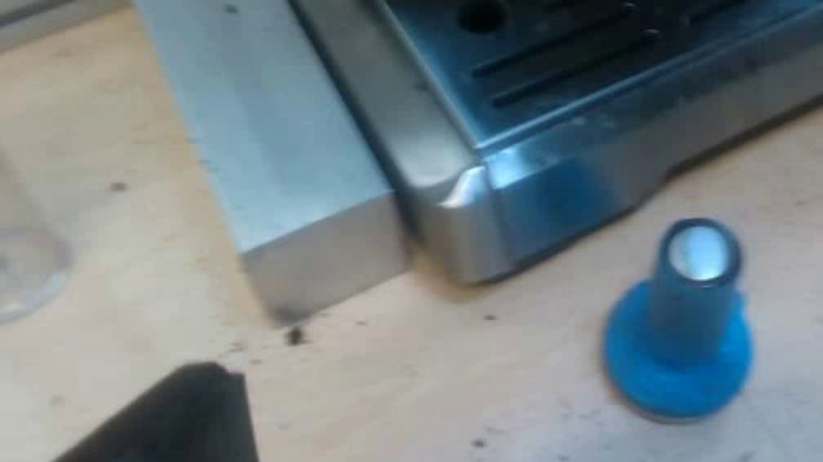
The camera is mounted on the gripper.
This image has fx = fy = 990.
the blue tamper located at (678, 325) how wide
A) 5 centimeters
B) 3 centimeters
C) 8 centimeters
A)
How far is the blue tamper located at (678, 325) from me, looking through this camera?
A) 56 centimeters
B) 105 centimeters
C) 30 centimeters
C)
